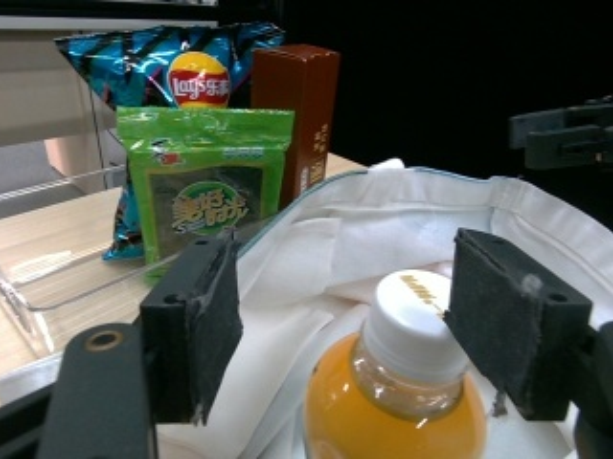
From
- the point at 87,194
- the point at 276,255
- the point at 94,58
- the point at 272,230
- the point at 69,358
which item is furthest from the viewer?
the point at 87,194

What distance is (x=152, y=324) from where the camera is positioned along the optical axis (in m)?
0.069

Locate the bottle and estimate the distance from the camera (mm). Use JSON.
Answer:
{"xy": [397, 393], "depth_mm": 115}

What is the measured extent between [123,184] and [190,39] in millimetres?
133

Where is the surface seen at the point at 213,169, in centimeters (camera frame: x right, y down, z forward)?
(-6.6, -4.3, 30.0)

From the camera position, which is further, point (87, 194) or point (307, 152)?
point (87, 194)

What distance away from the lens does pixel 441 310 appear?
9.6 cm

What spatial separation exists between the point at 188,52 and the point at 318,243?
18.4cm

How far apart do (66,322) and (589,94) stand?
44.52 inches

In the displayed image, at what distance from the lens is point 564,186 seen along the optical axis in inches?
40.16

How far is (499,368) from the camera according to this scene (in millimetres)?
77

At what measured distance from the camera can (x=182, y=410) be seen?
0.073m

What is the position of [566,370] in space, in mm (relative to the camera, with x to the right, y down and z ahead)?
(43, 24, 68)

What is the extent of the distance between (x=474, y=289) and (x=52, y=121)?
1.626 meters

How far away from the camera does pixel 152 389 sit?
0.069m

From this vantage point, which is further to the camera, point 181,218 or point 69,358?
point 181,218

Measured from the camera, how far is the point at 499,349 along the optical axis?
77 mm

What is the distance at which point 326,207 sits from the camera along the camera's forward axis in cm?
26.3
